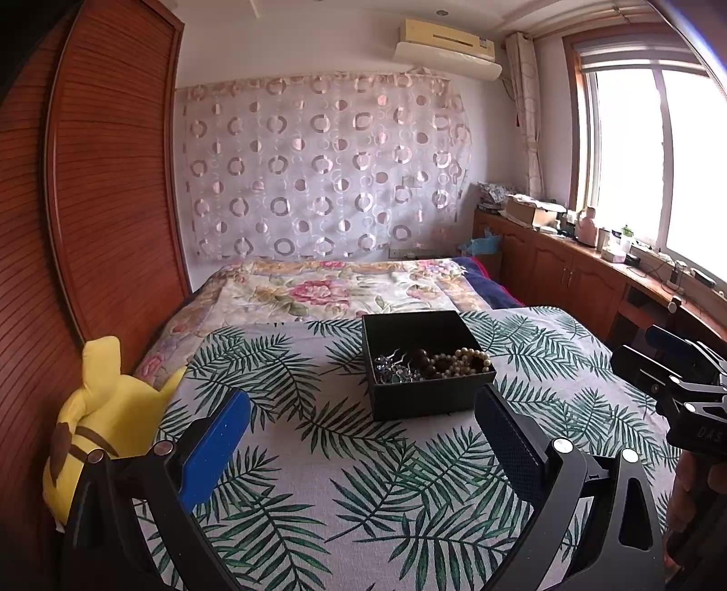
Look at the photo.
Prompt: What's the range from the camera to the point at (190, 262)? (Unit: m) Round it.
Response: 2.00 m

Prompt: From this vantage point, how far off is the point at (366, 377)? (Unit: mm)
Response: 327 mm

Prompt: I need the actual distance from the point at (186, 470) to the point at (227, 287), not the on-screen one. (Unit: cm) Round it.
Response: 124 cm

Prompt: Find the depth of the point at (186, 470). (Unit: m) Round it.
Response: 0.06 m

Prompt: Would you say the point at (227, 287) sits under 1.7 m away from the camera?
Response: yes

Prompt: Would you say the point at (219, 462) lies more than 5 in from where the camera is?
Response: no

